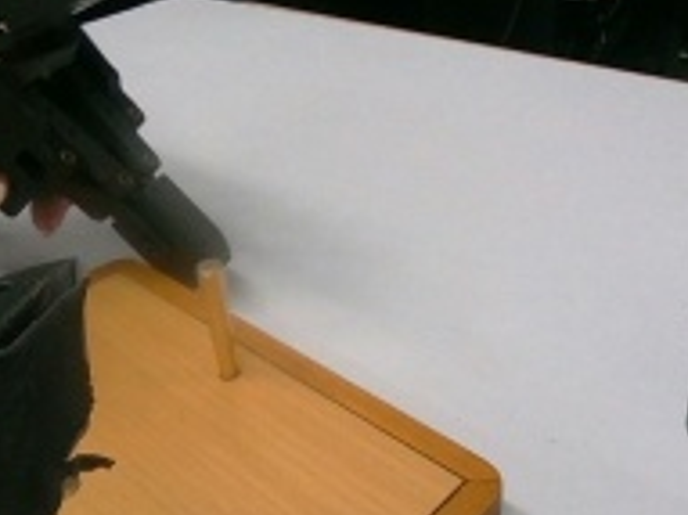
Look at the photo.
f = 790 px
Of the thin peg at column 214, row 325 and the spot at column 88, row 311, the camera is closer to the thin peg at column 214, row 325.
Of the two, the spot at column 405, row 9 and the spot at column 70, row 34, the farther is the spot at column 405, row 9.
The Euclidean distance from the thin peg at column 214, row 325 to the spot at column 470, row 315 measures 101 millimetres.
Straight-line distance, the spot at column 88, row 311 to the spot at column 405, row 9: 1614 millimetres.
